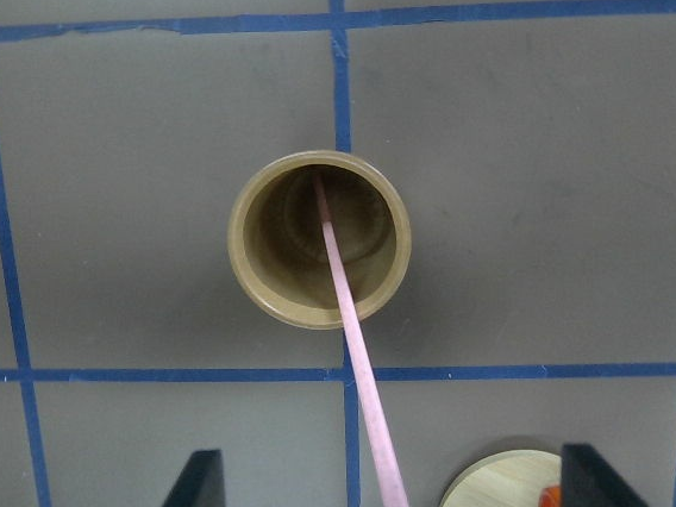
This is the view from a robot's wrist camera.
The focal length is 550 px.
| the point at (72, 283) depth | 39.5 centimetres |
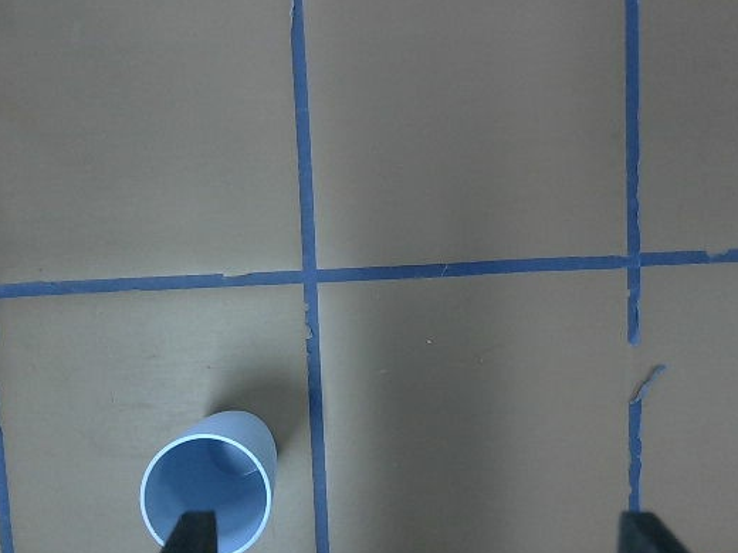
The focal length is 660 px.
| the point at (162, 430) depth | 50.1 centimetres |
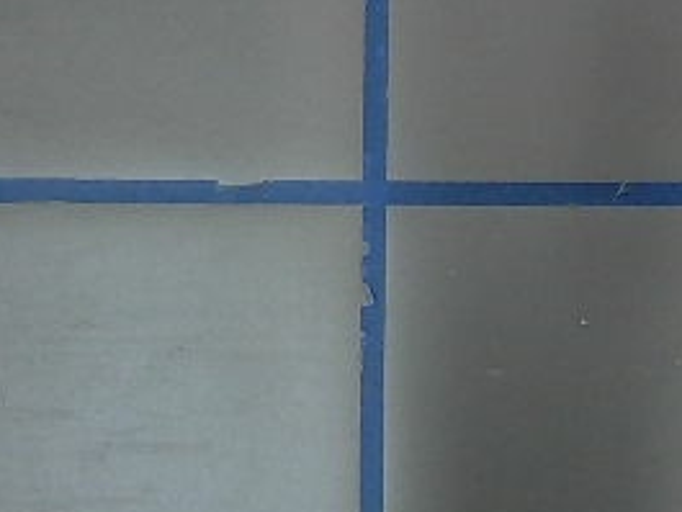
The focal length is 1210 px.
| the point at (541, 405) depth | 49.5 centimetres |
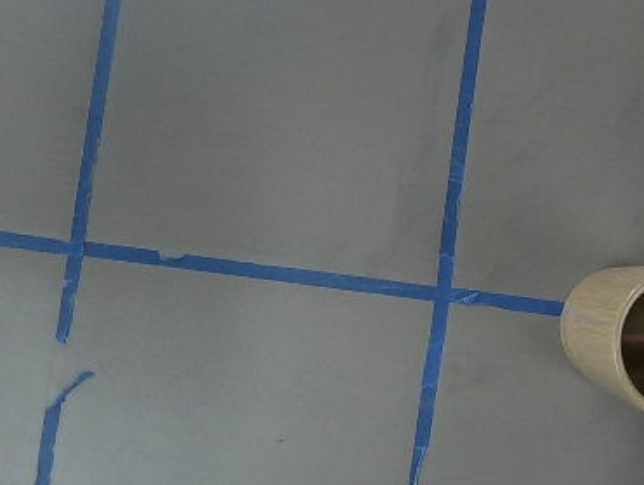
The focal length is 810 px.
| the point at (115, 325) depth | 55.6 centimetres |
